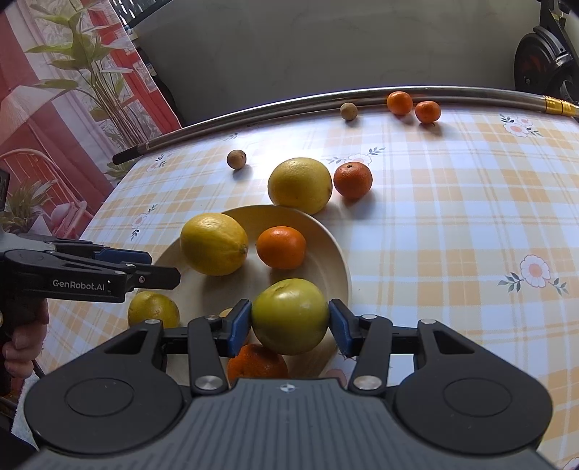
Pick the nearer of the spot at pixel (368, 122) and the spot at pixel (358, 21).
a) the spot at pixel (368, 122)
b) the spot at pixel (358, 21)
a
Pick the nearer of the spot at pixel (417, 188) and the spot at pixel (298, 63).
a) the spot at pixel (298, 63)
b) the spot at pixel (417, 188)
b
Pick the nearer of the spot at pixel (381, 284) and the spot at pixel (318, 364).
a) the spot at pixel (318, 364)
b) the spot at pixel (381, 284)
a
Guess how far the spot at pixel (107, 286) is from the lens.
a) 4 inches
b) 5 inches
b
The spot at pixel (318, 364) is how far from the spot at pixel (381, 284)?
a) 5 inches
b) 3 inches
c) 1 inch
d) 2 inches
b
